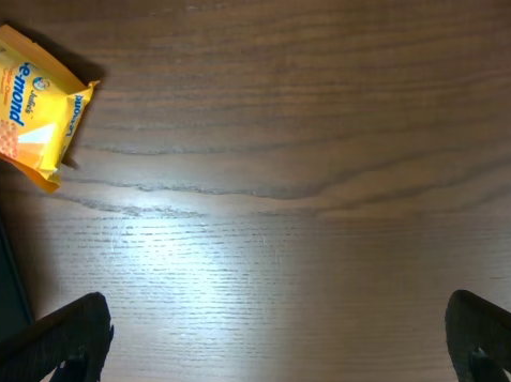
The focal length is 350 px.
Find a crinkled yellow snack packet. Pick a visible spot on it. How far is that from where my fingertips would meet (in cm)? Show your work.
Where the fingertips would meet: at (271, 318), depth ≈ 9.5 cm
Crinkled yellow snack packet: at (33, 96), depth ≈ 19.6 cm
Forward = object depth - fingertip depth = 19.6 - 9.5 = 10.1 cm
Right of the fingertips ≈ -13.5 cm
Down from the fingertips ≈ -8.8 cm
Distance = √(forward² + right² + down²) = √(10.1² + (-13.5)² + (-8.8)²) = 19.0 cm
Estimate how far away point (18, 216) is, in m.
0.252
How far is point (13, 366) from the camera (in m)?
0.064
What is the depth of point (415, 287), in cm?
26.6
